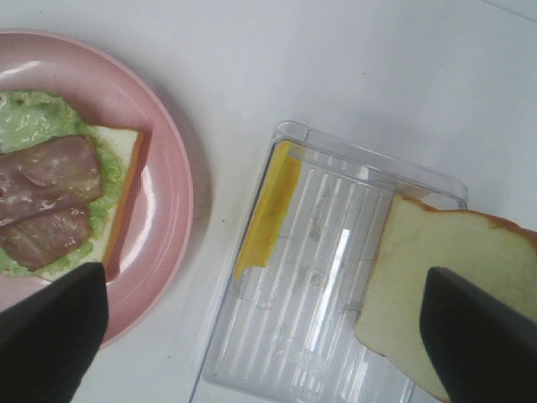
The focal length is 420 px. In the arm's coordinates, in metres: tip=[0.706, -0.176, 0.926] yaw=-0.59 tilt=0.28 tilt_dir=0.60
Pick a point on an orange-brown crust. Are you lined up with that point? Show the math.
Orange-brown crust: at (129, 176)
Going straight down, the gripper lands at: (235, 203)
Error right in the picture ≈ -0.069 m
Error up in the picture ≈ 0.021 m
Picture right, in the arm's axes = (cos(yaw), sin(yaw)) = (cos(-0.59), sin(-0.59)) = (0.831, -0.556)
Picture up, in the arm's axes = (-sin(yaw), cos(yaw)) = (0.556, 0.831)
Move = error right × picture right + error up × picture up = -0.069 × (0.831, -0.556) + 0.021 × (0.556, 0.831) = (-0.046, 0.056) m
Goal = tip + move = (0.706, -0.176) + (-0.046, 0.056) = (0.660, -0.120) m
Length of the move = √((-0.046)² + 0.056²) = 0.072 m
Lined up (within 0.02 m)? 0.072 ≥ 0.02, so no
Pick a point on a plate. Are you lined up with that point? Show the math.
Plate: at (99, 87)
Going straight down, the gripper lands at: (235, 203)
Error right in the picture ≈ -0.090 m
Error up in the picture ≈ 0.079 m
Picture right, in the arm's axes = (cos(yaw), sin(yaw)) = (cos(-0.59), sin(-0.59)) = (0.831, -0.556)
Picture up, in the arm's axes = (-sin(yaw), cos(yaw)) = (0.556, 0.831)
Move = error right × picture right + error up × picture up = -0.090 × (0.831, -0.556) + 0.079 × (0.556, 0.831) = (-0.031, 0.116) m
Goal = tip + move = (0.706, -0.176) + (-0.031, 0.116) = (0.675, -0.060) m
Length of the move = √((-0.031)² + 0.116²) = 0.120 m
Lined up (within 0.02 m)? 0.120 ≥ 0.02, so no
